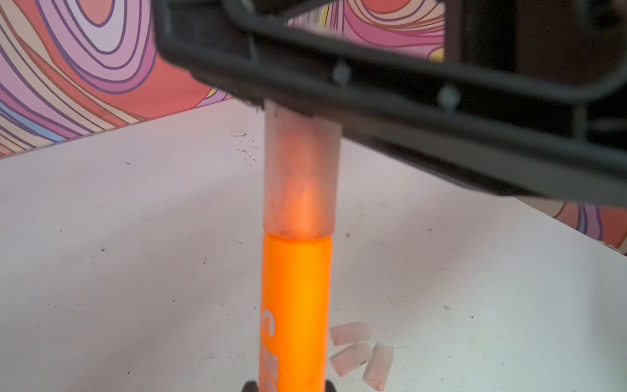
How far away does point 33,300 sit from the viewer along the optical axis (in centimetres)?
27.6

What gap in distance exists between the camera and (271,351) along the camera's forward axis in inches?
2.55

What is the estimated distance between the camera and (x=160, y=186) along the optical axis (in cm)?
43.4

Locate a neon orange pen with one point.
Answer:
[293, 324]

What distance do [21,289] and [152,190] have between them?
176 millimetres

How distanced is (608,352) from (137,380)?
0.466m

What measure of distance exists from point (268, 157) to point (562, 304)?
0.478m

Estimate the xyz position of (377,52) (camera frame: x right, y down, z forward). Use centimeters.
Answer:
(1.0, -2.1, 5.6)

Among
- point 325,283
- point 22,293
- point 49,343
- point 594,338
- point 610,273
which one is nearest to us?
point 325,283

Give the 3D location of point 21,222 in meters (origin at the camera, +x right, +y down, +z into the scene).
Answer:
(-0.324, 0.027, 0.339)

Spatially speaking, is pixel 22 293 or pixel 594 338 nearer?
pixel 22 293

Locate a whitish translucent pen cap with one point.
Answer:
[303, 167]

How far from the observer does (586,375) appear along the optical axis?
0.345 metres

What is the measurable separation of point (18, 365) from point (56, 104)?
371 millimetres

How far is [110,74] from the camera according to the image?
51.0 centimetres

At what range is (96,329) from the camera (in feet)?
0.887

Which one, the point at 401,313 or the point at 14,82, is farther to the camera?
the point at 14,82

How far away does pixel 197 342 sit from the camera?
0.282 meters

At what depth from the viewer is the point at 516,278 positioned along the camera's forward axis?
436 millimetres
